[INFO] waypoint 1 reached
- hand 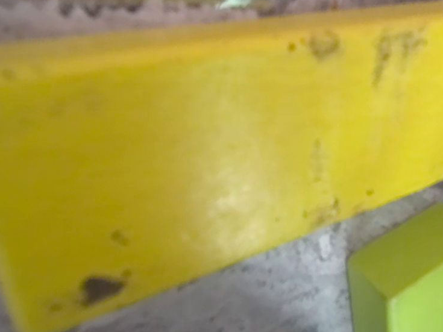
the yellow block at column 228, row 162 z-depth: 5.1 cm
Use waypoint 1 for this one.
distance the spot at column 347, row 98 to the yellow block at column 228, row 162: 1.9 cm
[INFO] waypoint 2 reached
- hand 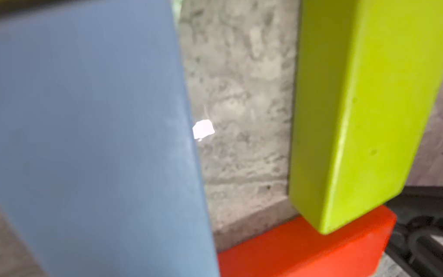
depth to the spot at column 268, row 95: 6.8 cm
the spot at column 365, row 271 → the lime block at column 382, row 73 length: 7.4 cm
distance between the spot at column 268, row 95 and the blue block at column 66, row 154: 4.5 cm
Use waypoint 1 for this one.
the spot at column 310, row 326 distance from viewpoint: 9.1 cm
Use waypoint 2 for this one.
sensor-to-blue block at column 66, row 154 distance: 3.6 cm
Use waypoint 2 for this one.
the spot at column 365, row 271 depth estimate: 10.5 cm
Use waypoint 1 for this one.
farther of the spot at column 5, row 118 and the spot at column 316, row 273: the spot at column 316, row 273
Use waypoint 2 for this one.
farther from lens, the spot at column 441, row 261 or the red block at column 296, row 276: the spot at column 441, row 261
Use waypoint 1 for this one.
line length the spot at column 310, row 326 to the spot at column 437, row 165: 4.6 cm
